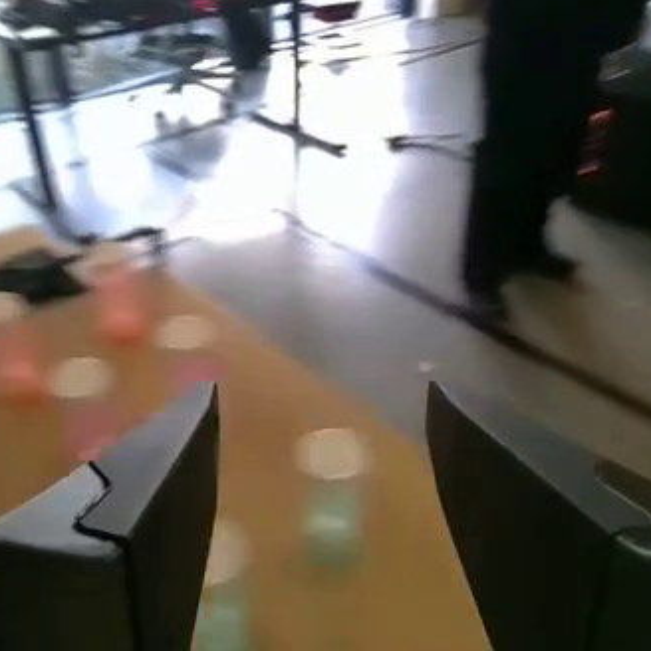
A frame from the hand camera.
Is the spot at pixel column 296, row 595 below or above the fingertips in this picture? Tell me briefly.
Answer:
The spot at pixel column 296, row 595 appears below the fingertips in the picture.
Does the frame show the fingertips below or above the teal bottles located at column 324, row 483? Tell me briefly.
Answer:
The fingertips appear above the teal bottles located at column 324, row 483 in the frame.
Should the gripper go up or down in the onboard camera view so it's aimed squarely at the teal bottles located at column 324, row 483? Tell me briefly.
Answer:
Camera frame says down.
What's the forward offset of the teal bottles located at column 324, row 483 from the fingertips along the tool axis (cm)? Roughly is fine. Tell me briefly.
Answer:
About 11cm along the axis.
